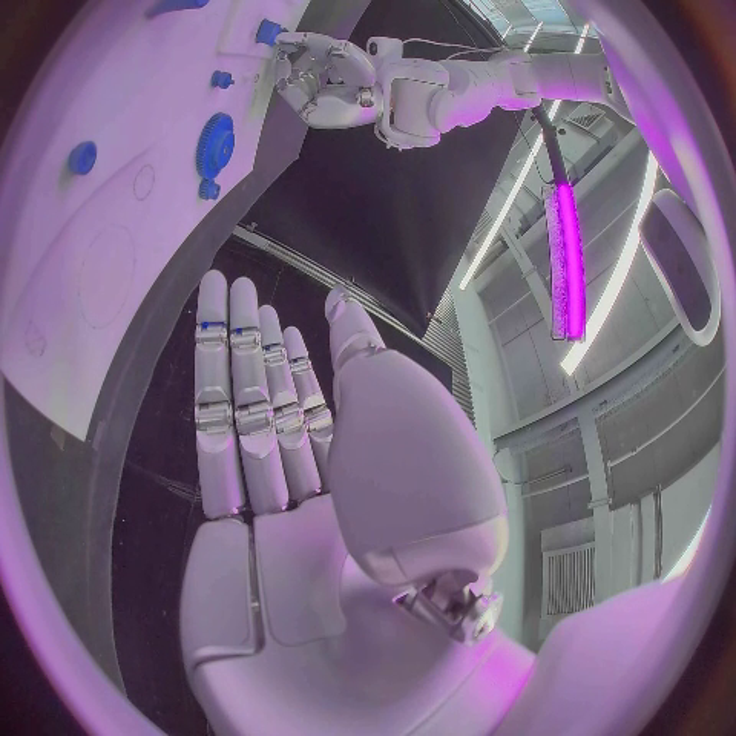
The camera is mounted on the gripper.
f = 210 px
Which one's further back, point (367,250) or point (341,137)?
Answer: The more distant is point (367,250).
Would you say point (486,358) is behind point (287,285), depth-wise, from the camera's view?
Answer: yes
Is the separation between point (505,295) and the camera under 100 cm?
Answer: no
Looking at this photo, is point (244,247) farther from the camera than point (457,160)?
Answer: no
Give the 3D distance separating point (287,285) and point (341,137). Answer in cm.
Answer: 67.9 cm or so.
